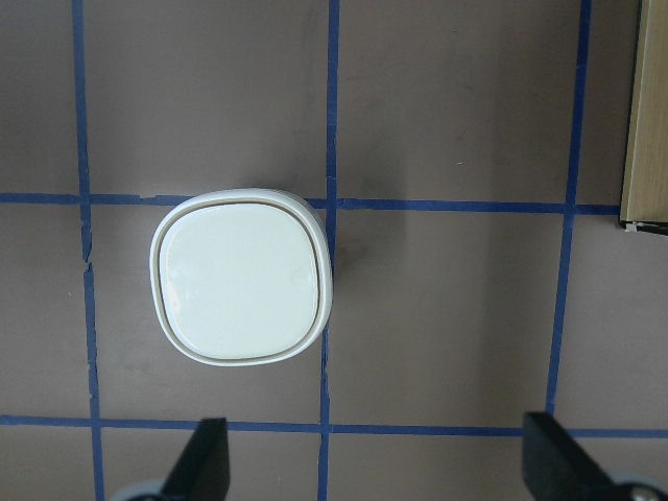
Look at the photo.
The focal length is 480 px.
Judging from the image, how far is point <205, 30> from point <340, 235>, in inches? 9.1 inches
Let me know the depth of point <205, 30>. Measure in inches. 17.8 inches
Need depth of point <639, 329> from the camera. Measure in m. 0.497 metres
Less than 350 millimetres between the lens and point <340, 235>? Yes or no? no
